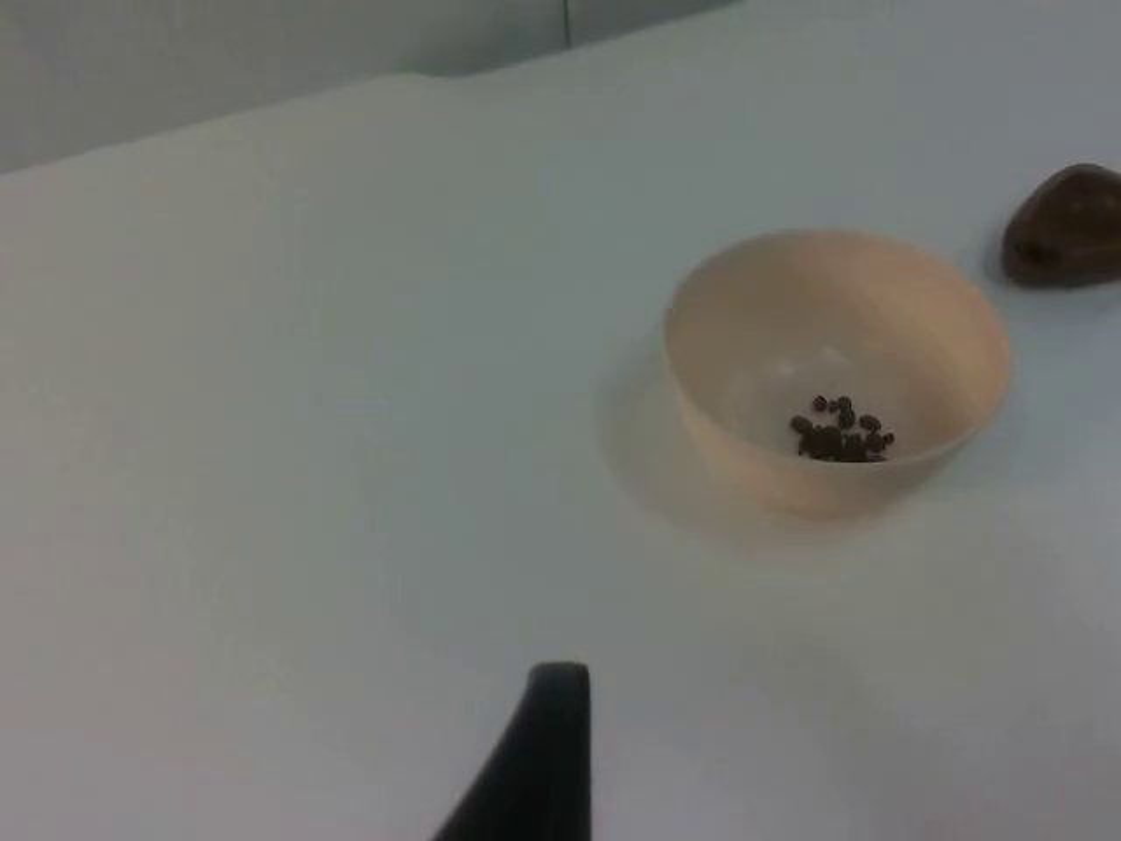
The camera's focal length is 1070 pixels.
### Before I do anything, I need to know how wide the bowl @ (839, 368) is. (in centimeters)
14.1 centimeters

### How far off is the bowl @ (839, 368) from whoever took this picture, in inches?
21.0 inches

